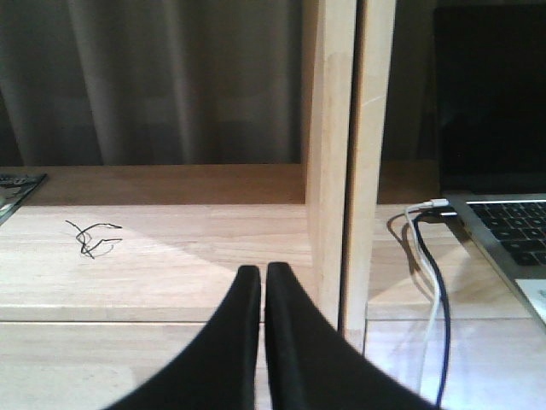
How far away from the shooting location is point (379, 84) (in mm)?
270

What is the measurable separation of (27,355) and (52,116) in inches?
16.47

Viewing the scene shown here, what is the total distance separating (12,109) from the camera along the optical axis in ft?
2.188

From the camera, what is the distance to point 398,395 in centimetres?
6.8

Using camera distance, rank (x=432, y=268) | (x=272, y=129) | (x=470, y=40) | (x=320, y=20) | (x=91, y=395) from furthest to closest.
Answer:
(x=272, y=129) > (x=470, y=40) > (x=91, y=395) > (x=432, y=268) > (x=320, y=20)

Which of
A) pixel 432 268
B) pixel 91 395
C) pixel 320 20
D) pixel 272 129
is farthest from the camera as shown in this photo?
pixel 272 129

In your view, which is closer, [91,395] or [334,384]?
[334,384]

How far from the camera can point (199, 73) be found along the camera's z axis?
0.638 metres

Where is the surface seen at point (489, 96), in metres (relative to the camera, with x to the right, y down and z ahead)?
(0.260, -0.105, 0.490)

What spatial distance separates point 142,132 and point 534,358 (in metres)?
0.584

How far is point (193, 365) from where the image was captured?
0.069 metres

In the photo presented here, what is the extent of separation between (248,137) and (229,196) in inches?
7.47

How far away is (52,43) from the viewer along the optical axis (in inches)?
24.64

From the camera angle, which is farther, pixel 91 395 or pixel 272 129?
pixel 272 129

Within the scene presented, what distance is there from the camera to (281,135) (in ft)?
2.226

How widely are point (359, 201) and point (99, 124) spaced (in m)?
0.505

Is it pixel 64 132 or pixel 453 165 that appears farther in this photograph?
pixel 64 132

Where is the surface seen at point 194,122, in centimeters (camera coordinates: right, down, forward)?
(-11.0, -10.4, 67.6)

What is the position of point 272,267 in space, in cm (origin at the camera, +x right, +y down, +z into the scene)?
(0.2, 2.1, 10.9)

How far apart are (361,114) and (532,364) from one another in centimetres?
28.4

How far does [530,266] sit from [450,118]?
7.71 inches

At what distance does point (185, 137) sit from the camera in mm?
682

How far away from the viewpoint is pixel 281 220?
0.464m
